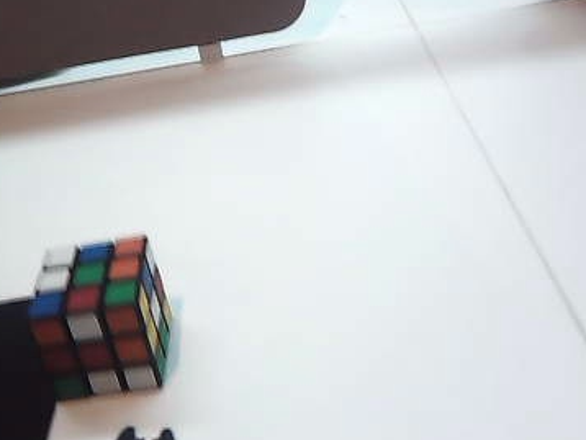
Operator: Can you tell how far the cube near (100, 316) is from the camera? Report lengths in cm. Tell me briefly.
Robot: The estimated depth of the cube near (100, 316) from the camera is 35.4cm.
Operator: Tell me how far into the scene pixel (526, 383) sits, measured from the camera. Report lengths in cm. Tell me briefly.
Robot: Seen from the camera, pixel (526, 383) lies at a depth of 36.2cm.
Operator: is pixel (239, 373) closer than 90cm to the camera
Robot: Yep
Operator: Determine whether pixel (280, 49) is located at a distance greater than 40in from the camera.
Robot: Nope
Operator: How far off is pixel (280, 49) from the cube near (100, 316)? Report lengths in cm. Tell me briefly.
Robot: The distance of the cube near (100, 316) from pixel (280, 49) is about 44.1cm.
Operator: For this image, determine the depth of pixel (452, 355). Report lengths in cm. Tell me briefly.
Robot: From where the picture was taken, pixel (452, 355) is about 38.0cm away.
